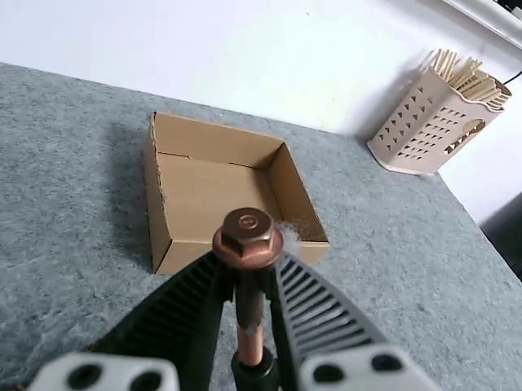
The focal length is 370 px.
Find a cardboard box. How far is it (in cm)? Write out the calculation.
Location: (207, 170)
Endpoints: (147, 194), (301, 181)
Size in pixels = sqrt((301 - 147)^2 + (194 - 181)^2) = 155 px
Real size ≈ 16.1 cm
Distance from the camera = focal length * real size / size in pixels = 370 * 16.1 / 155 = 38.4 cm
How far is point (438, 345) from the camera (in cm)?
39.1
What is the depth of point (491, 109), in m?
0.549
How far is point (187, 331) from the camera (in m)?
0.089
